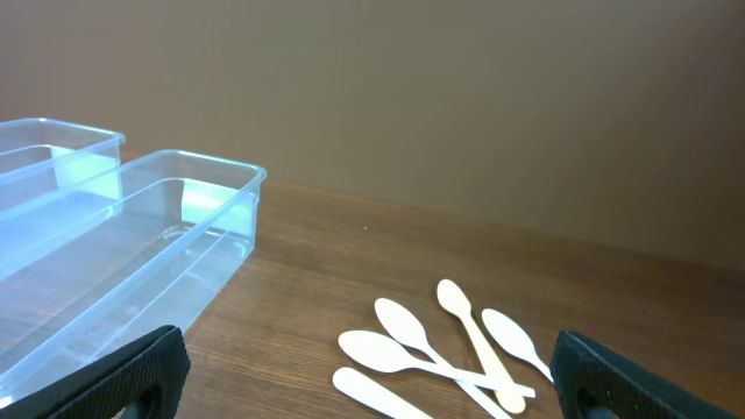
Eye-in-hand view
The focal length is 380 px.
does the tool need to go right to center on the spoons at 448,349 yes
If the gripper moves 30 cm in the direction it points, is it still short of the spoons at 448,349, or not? no
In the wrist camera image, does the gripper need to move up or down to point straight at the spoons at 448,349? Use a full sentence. To line up on the spoons at 448,349, the camera view shows the gripper should go down.
